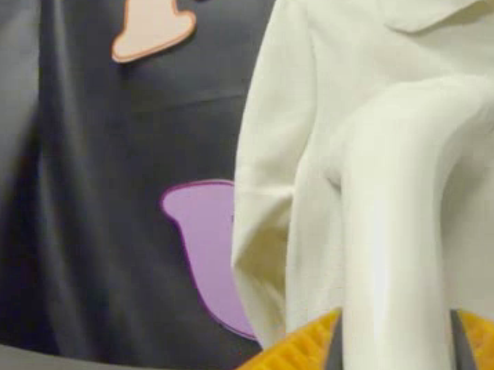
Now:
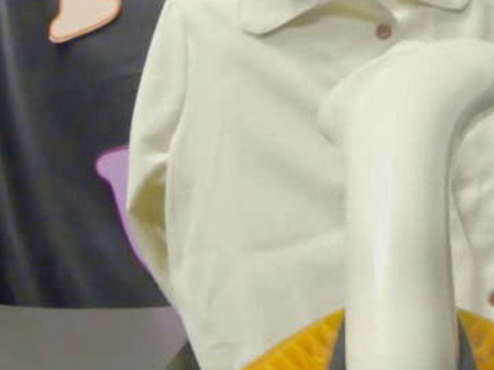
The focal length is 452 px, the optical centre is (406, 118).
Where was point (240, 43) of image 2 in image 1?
[387, 43]
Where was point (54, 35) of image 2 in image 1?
[118, 54]
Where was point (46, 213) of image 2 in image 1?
[101, 250]
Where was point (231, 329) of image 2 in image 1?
out of view
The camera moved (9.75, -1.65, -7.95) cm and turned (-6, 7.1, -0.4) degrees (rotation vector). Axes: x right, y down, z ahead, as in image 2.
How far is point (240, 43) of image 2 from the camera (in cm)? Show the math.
Same point in image 1: (387, 43)
Lens distortion: too large to triangulate
Depth by eye ≈ 37.5 cm
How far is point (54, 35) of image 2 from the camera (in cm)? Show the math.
Same point in image 1: (118, 54)
Lens distortion: too large to triangulate
Depth by eye ≈ 65.2 cm
